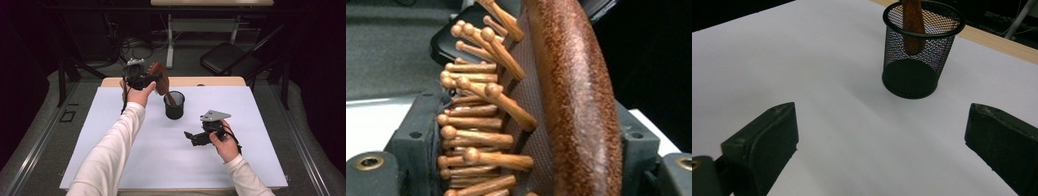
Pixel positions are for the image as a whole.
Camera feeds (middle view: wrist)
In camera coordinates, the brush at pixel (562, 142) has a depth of 2.6 in.
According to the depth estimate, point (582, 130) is 2.6 in from the camera.
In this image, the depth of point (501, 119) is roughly 3.7 in.
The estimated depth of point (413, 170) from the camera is 3.2 in.
